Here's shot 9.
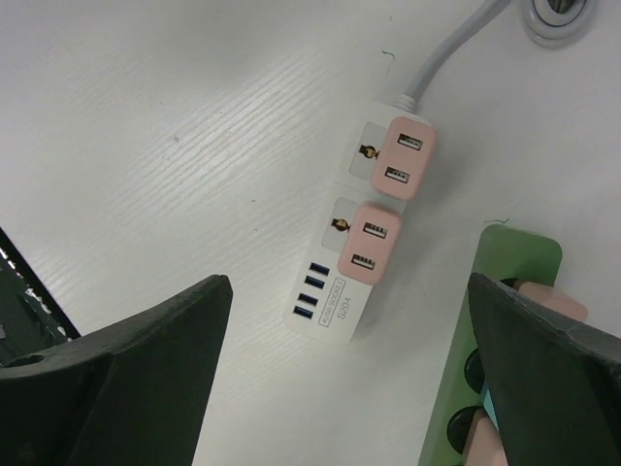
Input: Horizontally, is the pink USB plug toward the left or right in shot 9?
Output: Right
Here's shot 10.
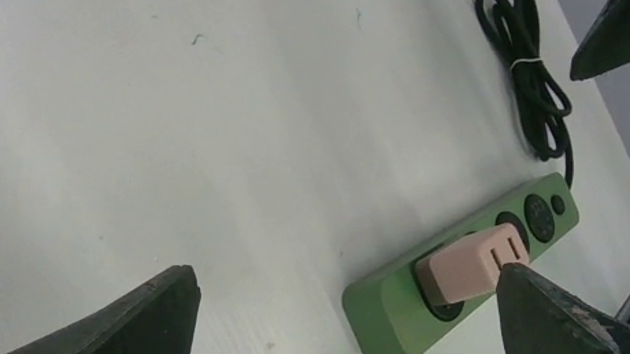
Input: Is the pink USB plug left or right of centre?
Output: Right
